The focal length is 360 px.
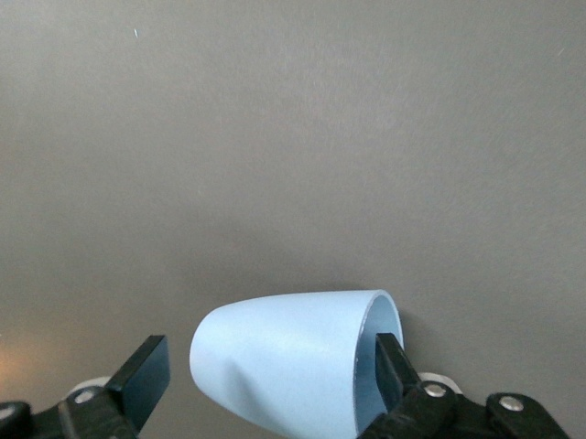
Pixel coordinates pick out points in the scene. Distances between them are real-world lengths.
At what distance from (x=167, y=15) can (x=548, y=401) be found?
39.0cm

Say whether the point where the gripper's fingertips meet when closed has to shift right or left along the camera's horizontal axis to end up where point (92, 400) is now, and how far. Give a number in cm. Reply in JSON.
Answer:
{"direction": "left", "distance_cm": 5.0}

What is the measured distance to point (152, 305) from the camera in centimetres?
29.1

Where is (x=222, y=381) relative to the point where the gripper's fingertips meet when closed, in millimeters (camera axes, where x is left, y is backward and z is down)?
(26, -10, 16)

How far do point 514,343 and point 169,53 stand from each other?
33.2cm

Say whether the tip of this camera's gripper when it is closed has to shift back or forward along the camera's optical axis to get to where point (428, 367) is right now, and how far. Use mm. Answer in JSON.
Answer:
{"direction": "forward", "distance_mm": 33}

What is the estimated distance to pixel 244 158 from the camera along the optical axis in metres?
0.264

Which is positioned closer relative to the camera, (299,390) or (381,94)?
(299,390)

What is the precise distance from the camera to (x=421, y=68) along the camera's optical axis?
21.4 centimetres

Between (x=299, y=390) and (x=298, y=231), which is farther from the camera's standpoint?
(x=298, y=231)

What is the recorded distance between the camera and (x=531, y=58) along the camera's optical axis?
7.43 inches

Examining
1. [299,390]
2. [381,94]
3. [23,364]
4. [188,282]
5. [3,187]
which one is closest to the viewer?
[299,390]

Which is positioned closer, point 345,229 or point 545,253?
point 545,253

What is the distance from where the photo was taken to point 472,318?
19.0cm

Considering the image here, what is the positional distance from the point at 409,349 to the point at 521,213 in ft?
0.314

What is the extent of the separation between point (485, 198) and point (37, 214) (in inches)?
16.53

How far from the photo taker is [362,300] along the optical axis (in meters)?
0.160

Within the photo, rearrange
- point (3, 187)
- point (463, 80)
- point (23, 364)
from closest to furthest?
point (463, 80) → point (23, 364) → point (3, 187)

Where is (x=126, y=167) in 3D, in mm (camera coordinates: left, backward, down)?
(153, -319, -50)

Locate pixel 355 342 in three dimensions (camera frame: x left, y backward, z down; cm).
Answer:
(-2.4, -14.0, 4.7)

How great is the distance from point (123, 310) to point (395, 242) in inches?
9.36

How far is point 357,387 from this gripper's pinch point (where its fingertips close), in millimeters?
53

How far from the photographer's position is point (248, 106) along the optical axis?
0.875 ft

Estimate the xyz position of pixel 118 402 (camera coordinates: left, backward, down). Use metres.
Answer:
(0.057, -0.113, 0.058)

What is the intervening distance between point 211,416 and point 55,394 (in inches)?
7.31

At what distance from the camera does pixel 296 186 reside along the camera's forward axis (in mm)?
243

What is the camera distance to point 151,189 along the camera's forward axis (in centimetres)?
30.3
